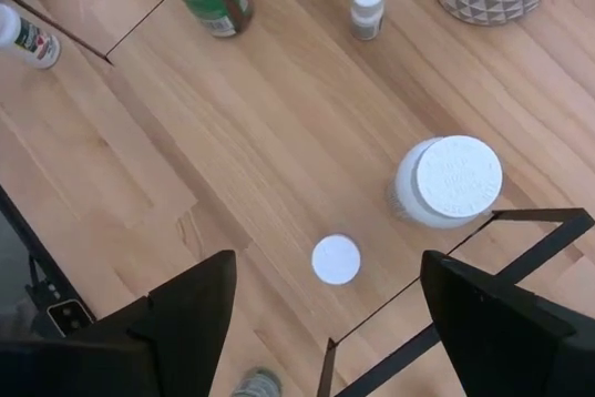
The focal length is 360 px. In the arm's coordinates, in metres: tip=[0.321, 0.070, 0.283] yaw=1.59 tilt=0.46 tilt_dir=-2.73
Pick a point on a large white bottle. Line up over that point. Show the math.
Large white bottle: at (448, 181)
Where the gripper would land: (355, 240)
Gap right in the picture ≈ 0.059 m
Gap up in the picture ≈ 0.040 m
Picture right, in the arm's axes = (cos(yaw), sin(yaw)) = (cos(1.59), sin(1.59)) = (-0.019, 1.000)
Picture up, in the arm's axes = (-sin(yaw), cos(yaw)) = (-1.000, -0.019)
Move = gap right * picture right + gap up * picture up = 0.059 * (-0.019, 1.000) + 0.040 * (-1.000, -0.019) = (-0.041, 0.058) m
Goal = tip + move = (0.321, 0.070) + (-0.041, 0.058) = (0.280, 0.128) m
Distance to move = sqrt((-0.041)^2 + 0.058^2) = 0.071 m
Lined up to begin with (within 0.02 m)? 0.071 >= 0.02, so no
